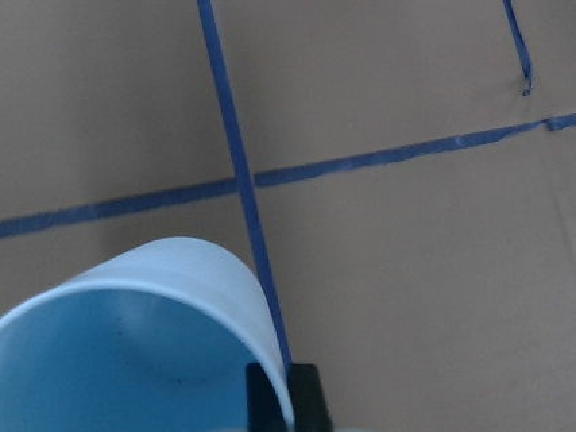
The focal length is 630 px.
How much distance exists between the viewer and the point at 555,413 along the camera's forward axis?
1.507ft

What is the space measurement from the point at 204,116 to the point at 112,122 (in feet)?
0.20

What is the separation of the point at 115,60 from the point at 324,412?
33.0cm

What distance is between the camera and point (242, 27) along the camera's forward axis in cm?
44.4

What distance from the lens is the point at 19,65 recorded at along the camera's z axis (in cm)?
38.3

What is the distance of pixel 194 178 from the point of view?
407mm

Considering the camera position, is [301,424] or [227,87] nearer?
[301,424]

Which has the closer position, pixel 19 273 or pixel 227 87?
pixel 19 273

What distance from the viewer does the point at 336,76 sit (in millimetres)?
462

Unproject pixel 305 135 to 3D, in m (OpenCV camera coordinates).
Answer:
(0.012, -0.057, 0.442)

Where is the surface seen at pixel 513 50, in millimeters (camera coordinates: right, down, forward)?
(187, -138, 528)

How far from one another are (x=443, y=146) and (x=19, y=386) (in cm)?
37.3

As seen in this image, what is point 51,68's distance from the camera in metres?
0.39

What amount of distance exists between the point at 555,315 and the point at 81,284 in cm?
41.4

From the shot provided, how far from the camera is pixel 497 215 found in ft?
1.58

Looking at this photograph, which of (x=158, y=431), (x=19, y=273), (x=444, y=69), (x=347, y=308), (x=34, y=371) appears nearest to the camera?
(x=34, y=371)

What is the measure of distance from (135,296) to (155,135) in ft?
0.68

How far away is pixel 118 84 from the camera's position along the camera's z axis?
403 mm

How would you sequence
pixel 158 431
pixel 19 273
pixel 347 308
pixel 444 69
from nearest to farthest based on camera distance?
pixel 158 431 → pixel 19 273 → pixel 347 308 → pixel 444 69

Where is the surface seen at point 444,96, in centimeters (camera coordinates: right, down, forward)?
(12.1, -9.3, 49.2)

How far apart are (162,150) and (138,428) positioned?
0.23 m

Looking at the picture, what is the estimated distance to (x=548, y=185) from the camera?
0.51 meters
